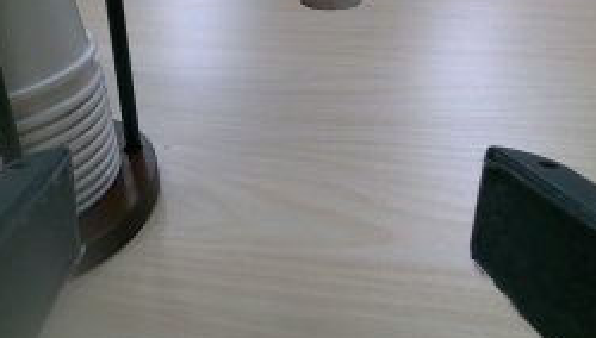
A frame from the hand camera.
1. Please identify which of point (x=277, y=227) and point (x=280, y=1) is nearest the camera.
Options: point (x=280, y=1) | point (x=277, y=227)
point (x=277, y=227)
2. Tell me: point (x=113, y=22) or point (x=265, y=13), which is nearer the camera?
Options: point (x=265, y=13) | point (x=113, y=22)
point (x=113, y=22)
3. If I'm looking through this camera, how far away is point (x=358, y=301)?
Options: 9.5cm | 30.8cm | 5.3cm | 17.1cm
17.1cm
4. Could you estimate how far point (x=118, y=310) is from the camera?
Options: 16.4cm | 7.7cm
16.4cm
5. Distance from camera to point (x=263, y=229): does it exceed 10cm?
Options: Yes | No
Yes
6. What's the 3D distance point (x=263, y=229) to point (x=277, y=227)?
0.5cm
